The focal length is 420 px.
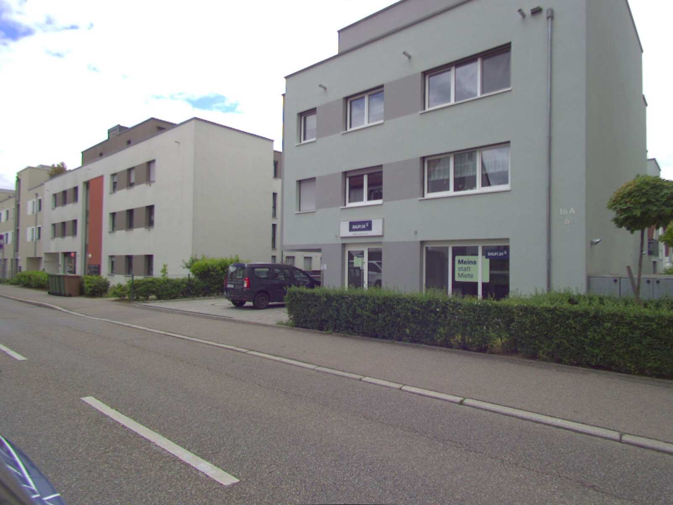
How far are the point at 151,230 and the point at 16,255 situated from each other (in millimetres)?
36218

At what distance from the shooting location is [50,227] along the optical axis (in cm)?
4150

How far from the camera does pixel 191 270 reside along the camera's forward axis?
65.0 ft

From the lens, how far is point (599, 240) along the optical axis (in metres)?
10.5

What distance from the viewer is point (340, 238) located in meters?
15.7

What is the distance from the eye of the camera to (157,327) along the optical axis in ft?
36.7

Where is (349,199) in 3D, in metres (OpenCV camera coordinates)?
(0.52, -1.95, 15.86)

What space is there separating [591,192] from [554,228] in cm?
128

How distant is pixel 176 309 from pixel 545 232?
12195 millimetres

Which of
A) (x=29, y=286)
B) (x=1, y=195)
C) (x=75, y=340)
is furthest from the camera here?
(x=1, y=195)

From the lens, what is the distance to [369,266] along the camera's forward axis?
15.1m

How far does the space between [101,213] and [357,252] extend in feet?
79.8

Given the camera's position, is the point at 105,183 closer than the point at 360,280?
No

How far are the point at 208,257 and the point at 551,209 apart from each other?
18343 millimetres

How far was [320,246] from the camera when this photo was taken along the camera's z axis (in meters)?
16.4

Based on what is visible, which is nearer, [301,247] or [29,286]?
[301,247]

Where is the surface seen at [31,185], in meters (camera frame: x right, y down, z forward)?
(-33.97, -7.26, 47.93)

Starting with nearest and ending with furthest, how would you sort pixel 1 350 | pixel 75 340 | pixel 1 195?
1. pixel 1 350
2. pixel 75 340
3. pixel 1 195

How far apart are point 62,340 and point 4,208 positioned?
60276 mm

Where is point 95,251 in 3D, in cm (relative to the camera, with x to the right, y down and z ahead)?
(-1858, -7, 3313)

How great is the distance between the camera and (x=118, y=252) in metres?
30.0

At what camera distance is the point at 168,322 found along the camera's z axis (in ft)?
39.2

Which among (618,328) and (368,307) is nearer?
(618,328)
